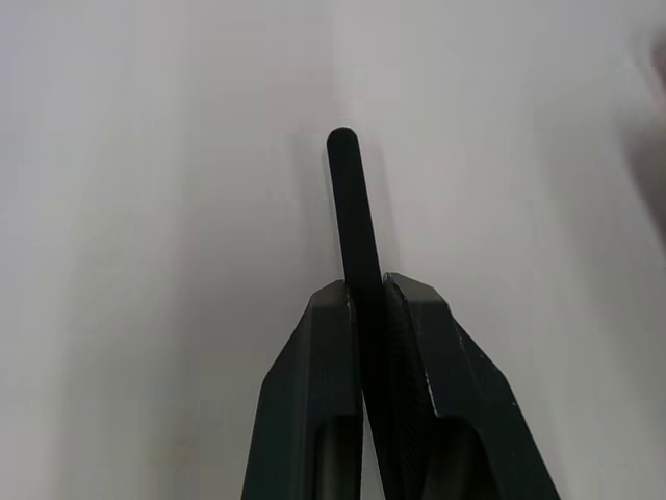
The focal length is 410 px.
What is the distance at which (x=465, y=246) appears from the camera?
0.379 ft

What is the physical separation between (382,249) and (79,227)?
8.5 centimetres

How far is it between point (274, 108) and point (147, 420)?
0.309ft

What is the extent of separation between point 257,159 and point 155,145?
32 millimetres

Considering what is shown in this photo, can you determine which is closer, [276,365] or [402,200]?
[276,365]

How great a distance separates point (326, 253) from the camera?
0.366ft

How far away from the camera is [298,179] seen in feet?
0.393

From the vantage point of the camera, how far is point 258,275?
0.110 metres

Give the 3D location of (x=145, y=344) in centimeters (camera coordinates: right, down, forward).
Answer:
(-4.8, 2.5, 10.4)

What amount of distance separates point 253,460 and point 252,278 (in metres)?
0.059

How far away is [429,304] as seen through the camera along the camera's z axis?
73 mm

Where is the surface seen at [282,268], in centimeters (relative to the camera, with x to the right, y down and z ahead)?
(-1.3, 0.5, 11.1)

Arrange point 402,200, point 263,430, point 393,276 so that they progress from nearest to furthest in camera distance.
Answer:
point 263,430, point 393,276, point 402,200

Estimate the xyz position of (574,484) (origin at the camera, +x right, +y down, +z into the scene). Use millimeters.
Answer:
(59, 58, 98)

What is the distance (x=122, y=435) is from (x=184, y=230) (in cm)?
5.3

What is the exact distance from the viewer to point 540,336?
110 millimetres

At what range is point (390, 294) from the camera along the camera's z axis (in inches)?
3.28

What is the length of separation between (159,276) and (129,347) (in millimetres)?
19

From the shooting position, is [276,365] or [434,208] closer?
[276,365]

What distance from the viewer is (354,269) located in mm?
99

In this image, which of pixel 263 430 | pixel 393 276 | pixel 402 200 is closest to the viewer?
pixel 263 430

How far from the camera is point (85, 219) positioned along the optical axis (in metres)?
0.115

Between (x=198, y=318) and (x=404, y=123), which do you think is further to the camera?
(x=404, y=123)
